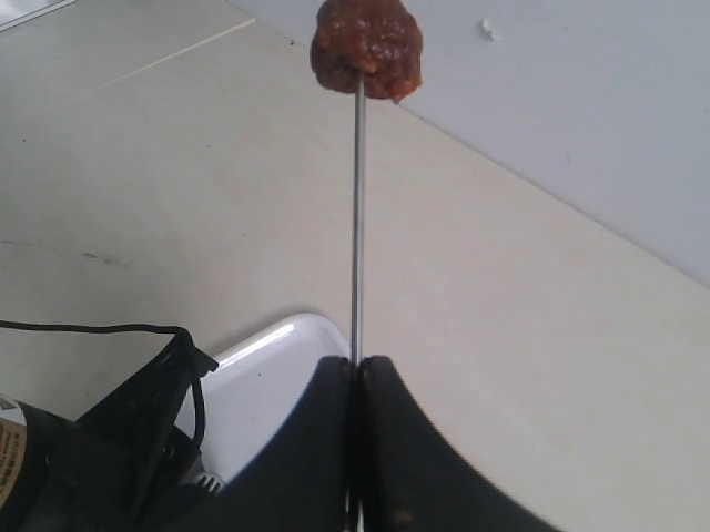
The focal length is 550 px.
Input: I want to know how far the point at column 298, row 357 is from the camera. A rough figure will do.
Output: 40 centimetres.
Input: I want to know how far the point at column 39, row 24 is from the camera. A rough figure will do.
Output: 107 centimetres.
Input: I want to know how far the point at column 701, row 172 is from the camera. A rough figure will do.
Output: 35 centimetres.
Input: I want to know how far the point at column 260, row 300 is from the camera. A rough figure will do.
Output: 45 centimetres.
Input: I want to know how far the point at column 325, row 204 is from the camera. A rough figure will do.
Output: 53 centimetres.
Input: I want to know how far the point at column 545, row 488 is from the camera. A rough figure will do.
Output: 31 centimetres.
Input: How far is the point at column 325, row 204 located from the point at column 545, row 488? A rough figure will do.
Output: 31 centimetres.
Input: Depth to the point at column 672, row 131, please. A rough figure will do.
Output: 35 centimetres.
